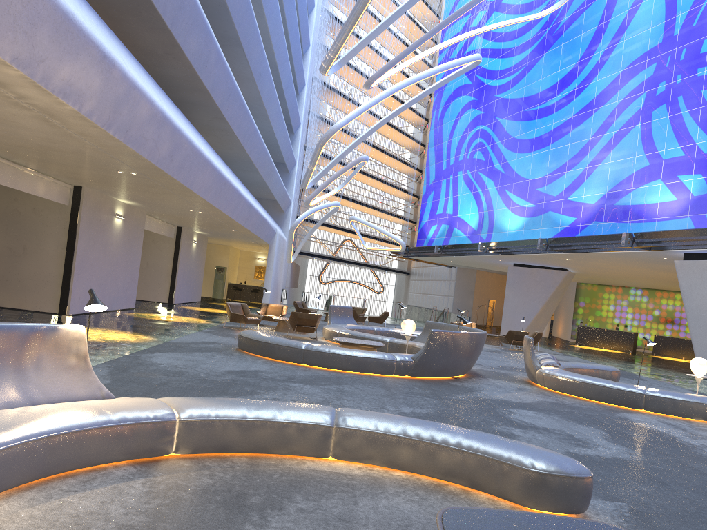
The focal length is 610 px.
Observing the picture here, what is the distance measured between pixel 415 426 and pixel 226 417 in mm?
1648

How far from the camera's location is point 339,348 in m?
11.6

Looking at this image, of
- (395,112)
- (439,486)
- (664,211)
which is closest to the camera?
(439,486)

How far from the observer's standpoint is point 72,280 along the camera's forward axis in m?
16.2

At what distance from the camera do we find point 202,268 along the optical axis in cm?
3194

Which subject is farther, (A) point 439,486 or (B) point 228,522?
(A) point 439,486

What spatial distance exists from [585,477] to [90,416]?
3749 mm

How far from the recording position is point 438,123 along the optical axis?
41428mm

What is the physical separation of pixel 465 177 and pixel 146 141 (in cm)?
2865

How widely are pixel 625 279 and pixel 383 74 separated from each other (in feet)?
63.4

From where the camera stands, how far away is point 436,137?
4137cm

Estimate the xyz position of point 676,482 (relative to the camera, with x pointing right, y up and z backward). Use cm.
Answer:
(326, -199, -618)

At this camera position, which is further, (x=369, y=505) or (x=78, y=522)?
(x=369, y=505)

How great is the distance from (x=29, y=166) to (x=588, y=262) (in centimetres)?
2380

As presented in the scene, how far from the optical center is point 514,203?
3171cm

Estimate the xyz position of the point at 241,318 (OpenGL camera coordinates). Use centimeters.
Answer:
(-324, -94, -1770)

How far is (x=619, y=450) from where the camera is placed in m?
7.41

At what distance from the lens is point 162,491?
4265 mm

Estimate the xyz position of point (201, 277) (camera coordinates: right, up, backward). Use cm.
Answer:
(-793, 46, -3203)

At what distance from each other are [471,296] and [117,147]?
39.3 m

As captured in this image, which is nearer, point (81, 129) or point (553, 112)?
point (81, 129)

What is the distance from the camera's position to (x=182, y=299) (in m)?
28.4

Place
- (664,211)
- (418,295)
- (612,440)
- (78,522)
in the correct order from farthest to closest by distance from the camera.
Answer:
1. (418,295)
2. (664,211)
3. (612,440)
4. (78,522)
